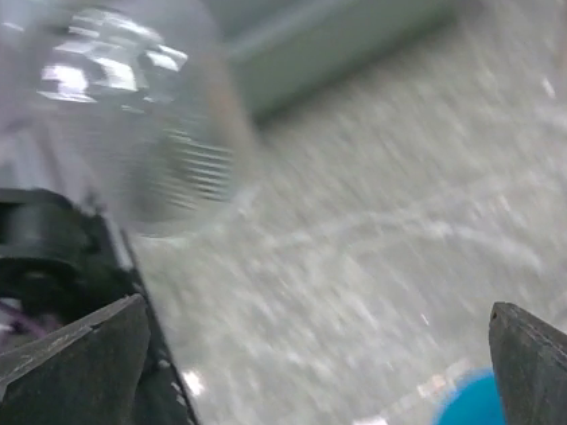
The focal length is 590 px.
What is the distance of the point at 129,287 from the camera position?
57.1 centimetres

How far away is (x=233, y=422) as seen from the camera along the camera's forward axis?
0.482 m

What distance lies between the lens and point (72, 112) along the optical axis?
0.186 m

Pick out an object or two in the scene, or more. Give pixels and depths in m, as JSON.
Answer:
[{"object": "goblet", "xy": [147, 123], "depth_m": 0.190}]

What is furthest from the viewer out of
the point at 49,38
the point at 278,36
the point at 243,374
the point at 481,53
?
the point at 481,53

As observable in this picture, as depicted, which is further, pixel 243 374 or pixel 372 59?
pixel 372 59

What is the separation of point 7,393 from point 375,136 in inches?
20.50

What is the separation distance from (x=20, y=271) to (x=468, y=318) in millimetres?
350

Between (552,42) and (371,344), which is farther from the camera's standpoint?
(552,42)

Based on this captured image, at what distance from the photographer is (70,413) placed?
110mm

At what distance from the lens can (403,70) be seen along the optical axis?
2.020 ft

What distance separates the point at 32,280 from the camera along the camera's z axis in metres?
0.463

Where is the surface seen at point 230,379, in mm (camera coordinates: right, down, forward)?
(-44, 144, 502)

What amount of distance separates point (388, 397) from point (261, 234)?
7.85 inches

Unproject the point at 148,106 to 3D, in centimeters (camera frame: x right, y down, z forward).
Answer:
(-4.1, -3.3, 18.7)

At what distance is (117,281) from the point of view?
1.826 feet

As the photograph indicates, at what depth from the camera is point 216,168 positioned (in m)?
0.215

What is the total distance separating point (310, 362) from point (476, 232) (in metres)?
0.182
